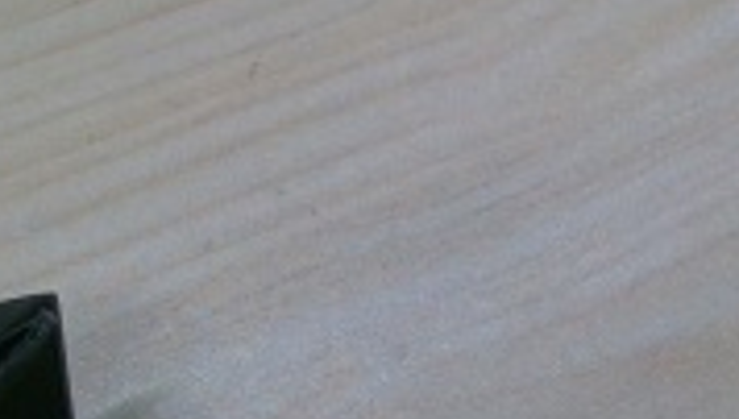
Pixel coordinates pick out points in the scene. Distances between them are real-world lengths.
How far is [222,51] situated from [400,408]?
5.8 cm

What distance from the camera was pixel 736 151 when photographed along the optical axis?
116mm

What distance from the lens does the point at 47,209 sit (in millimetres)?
119

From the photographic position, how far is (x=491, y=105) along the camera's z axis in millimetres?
122

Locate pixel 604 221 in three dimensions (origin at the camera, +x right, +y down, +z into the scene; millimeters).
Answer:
(30, 2, 112)

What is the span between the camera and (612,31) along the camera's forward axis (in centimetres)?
12.8

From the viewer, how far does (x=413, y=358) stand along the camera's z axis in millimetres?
105

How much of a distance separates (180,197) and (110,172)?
0.034 feet

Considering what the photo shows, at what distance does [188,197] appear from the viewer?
0.12 metres

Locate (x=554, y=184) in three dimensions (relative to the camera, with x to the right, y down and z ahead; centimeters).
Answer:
(2.4, -0.3, 11.6)

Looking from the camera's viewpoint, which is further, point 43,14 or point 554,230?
point 43,14

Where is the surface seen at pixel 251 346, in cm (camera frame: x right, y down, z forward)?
(-1.4, 1.6, 10.7)

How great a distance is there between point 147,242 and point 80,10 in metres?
0.04

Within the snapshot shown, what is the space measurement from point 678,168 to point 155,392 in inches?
2.79

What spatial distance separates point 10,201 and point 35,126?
12 millimetres

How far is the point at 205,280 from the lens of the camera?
0.11m

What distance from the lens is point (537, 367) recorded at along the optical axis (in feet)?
0.34

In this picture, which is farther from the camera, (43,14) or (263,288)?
(43,14)

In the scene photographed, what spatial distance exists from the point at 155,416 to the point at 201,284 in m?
0.02

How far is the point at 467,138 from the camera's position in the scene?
0.393 ft
